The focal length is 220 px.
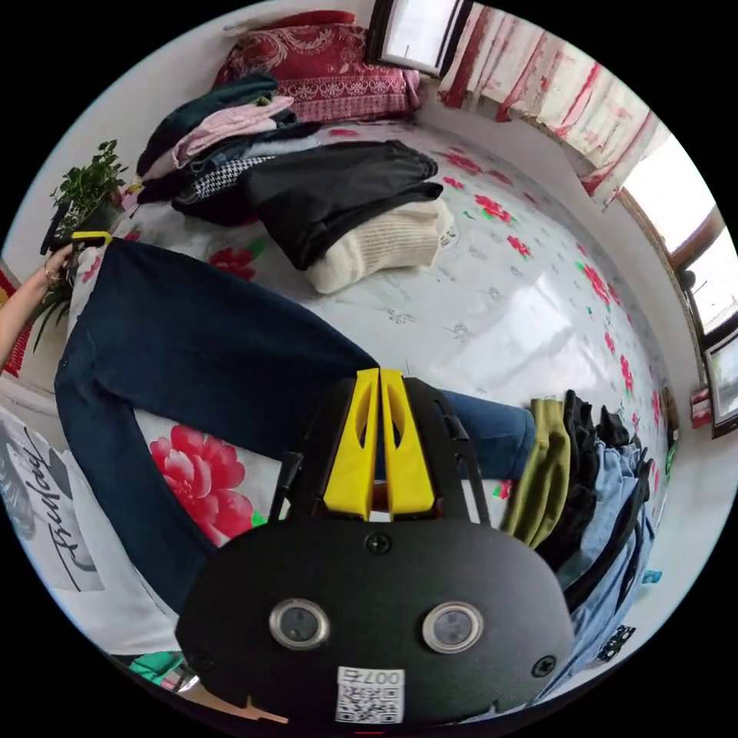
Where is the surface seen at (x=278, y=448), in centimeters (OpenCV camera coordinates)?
(-10.9, 8.5, 23.5)

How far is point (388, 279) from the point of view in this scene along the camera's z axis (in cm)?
32.2

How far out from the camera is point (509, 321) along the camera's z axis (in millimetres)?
336

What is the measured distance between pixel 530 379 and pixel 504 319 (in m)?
0.12

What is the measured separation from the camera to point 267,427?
23.6 cm

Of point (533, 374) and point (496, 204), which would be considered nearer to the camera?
point (533, 374)

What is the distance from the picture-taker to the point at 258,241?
0.32 metres

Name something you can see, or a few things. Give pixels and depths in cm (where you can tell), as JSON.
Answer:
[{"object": "white printed cloth", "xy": [54, 500]}, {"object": "cream knit", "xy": [377, 246], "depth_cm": 26.2}, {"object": "olive garment", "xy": [542, 473], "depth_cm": 25.4}, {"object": "bed", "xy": [507, 307], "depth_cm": 34.5}]

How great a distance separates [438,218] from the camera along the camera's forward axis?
0.27 meters

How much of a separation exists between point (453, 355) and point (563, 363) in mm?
276

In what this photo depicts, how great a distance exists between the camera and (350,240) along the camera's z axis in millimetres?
242

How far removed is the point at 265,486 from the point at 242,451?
0.169 ft

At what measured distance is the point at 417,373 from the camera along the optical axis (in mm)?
286

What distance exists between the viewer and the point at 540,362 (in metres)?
0.32

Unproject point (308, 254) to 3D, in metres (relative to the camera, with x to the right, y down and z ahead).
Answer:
(-0.074, -0.146, 0.229)

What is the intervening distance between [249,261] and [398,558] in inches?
16.29

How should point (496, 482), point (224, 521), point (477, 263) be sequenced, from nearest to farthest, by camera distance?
point (224, 521), point (496, 482), point (477, 263)

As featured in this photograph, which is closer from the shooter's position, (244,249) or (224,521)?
(224,521)
